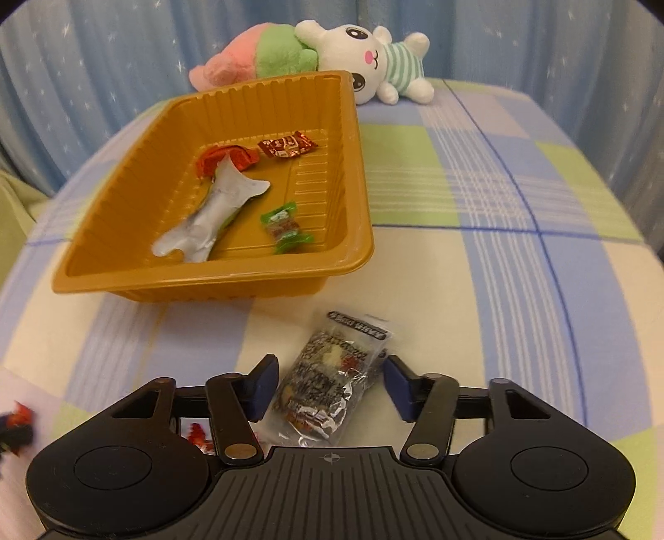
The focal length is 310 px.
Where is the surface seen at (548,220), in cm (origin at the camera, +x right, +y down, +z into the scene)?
(19.3, -5.9, 22.2)

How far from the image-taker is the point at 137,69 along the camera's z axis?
1.666ft

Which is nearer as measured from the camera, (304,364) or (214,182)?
(304,364)

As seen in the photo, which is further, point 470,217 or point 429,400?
point 470,217

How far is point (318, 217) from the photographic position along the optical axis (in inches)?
9.43

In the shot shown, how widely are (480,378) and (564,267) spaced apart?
12.4cm

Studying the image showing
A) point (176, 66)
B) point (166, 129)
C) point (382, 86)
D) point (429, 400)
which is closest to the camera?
point (429, 400)

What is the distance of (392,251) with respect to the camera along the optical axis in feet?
0.71

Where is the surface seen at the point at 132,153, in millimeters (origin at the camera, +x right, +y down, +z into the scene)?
(-185, -125, 227)

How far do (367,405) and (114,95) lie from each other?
0.93 m

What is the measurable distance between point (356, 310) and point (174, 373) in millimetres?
124

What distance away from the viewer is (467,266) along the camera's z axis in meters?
0.20

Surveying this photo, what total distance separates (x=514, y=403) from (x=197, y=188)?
12.25 inches

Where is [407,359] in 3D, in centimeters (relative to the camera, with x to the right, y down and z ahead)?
(4.4, 4.1, 17.1)

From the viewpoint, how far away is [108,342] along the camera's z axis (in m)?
0.19

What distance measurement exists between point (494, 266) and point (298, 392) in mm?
161

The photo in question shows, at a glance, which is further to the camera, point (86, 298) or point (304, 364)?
point (86, 298)

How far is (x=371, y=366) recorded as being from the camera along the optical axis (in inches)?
5.32

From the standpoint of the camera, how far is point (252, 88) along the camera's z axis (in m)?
0.28

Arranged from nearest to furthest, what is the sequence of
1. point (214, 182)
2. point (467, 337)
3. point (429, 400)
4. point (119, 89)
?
1. point (429, 400)
2. point (467, 337)
3. point (214, 182)
4. point (119, 89)

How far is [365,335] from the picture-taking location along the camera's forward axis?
0.470 ft

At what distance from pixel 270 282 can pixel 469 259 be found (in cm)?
13.8

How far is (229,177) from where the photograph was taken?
0.24 metres
